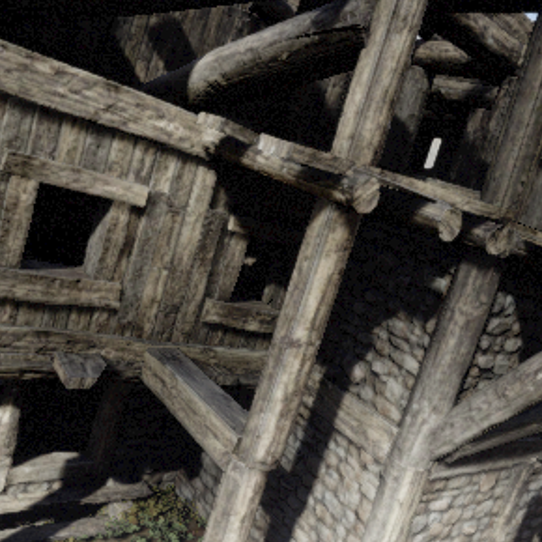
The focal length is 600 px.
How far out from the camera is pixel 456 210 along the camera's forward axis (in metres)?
5.49

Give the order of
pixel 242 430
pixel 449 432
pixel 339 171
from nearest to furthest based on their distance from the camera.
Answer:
1. pixel 339 171
2. pixel 242 430
3. pixel 449 432

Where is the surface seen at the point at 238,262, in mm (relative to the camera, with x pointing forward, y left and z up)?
(7837, 358, 58)

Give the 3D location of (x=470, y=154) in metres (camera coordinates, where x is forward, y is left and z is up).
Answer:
(12.63, -4.27, 2.43)

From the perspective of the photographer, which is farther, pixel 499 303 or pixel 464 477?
pixel 464 477

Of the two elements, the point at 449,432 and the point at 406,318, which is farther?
the point at 406,318

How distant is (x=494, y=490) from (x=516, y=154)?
4769 mm

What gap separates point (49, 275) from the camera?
679 centimetres

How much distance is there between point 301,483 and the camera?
26.9ft

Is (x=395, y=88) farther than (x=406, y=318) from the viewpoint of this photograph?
No

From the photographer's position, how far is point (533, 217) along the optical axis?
6164 millimetres

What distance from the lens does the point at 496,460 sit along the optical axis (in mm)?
7594

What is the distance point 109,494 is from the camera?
1012 centimetres

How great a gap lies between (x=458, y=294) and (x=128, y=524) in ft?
22.4

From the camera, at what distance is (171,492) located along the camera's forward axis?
36.1ft

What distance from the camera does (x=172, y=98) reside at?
308 inches

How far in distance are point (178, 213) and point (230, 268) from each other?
3.12ft

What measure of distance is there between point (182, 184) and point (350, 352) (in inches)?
116

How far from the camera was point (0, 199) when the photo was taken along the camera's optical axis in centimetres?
643

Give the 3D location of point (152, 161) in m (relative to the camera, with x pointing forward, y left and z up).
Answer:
(7.02, 1.21, 1.12)

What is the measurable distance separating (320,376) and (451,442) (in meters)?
2.25

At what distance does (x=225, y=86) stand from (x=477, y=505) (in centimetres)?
630

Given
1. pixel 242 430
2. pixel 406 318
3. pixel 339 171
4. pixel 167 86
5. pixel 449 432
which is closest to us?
pixel 339 171
